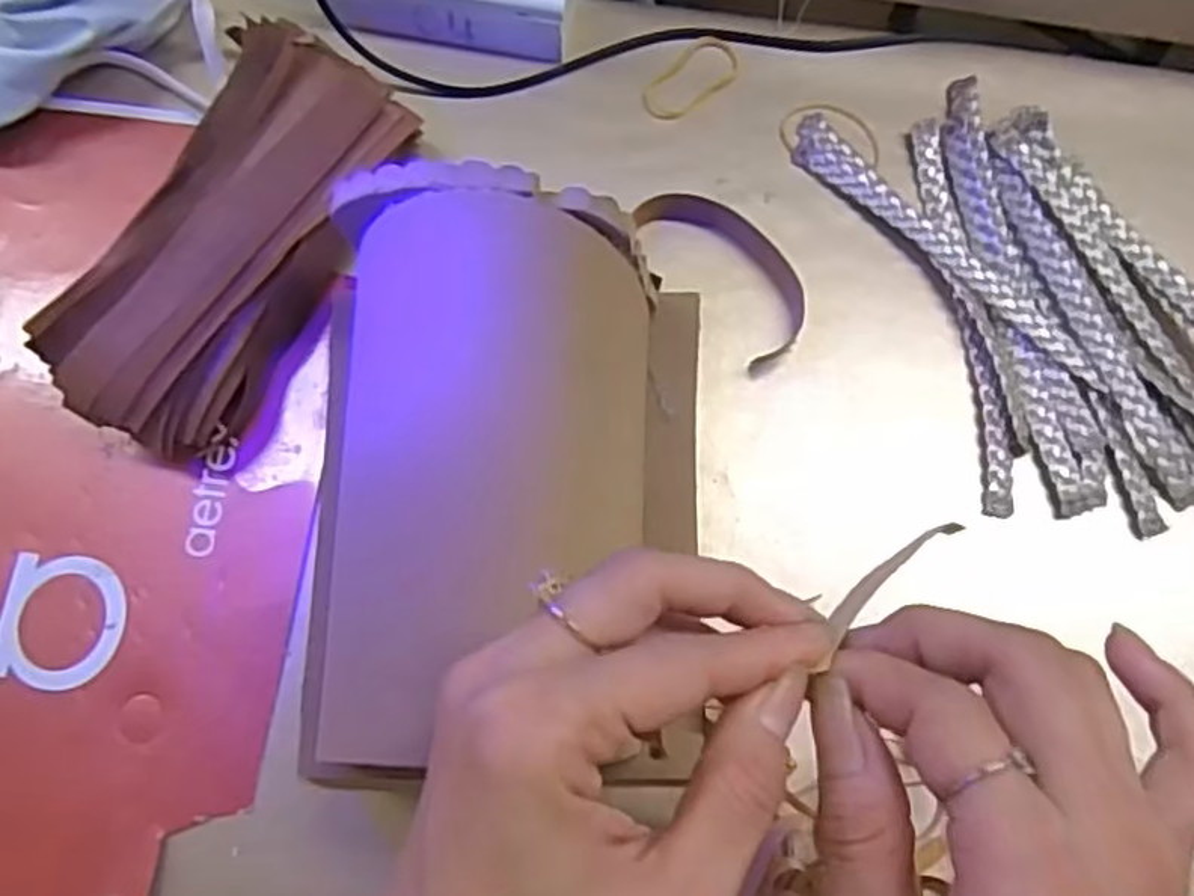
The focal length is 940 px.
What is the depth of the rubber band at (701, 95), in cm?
46.5
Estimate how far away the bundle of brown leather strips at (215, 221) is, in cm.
41.3
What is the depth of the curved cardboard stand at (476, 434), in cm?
35.0
